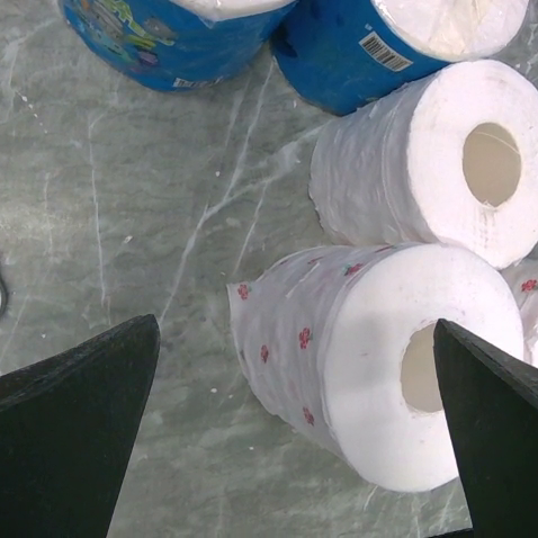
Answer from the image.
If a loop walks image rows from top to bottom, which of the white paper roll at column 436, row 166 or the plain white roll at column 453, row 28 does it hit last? The white paper roll.
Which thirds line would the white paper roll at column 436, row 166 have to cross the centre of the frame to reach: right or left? Left.
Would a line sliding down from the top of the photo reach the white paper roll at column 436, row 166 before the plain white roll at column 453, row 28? No.
